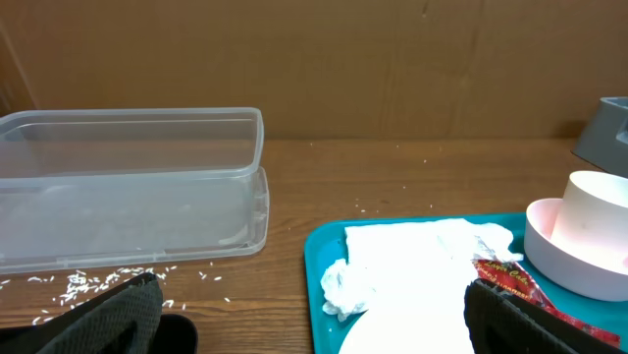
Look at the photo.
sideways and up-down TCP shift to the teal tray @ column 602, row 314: 26.2 centimeters to the right / 16.4 centimeters down
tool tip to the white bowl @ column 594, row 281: 32.0 centimeters
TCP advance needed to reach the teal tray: 13.3 centimeters
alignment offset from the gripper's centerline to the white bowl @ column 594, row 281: 25.2 centimeters to the right / 13.6 centimeters down
